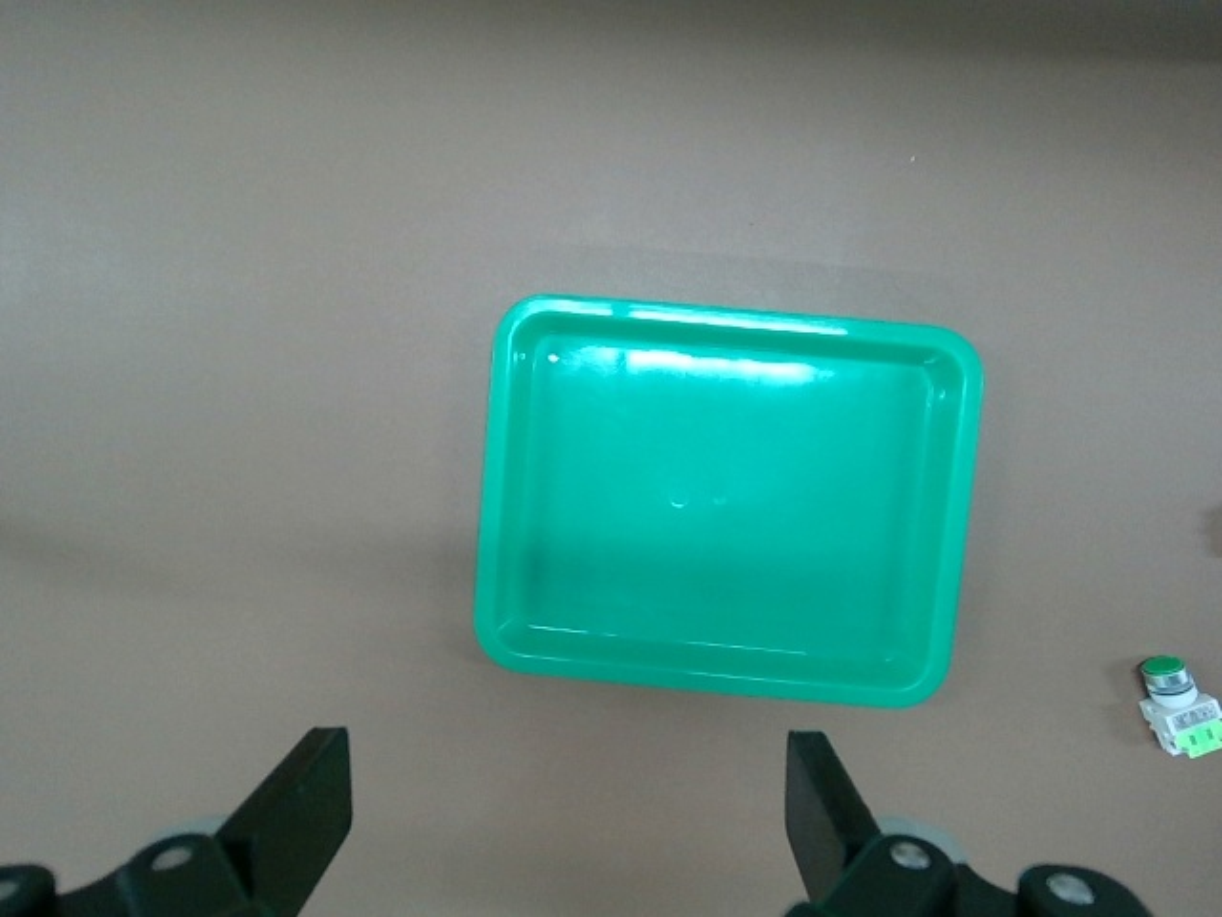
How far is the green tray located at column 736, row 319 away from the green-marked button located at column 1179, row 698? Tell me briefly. Best guess: 15.9 inches.
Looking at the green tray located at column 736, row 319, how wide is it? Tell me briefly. About 13.0 inches across.
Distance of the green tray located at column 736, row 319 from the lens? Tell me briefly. Somewhere near 19.7 inches.
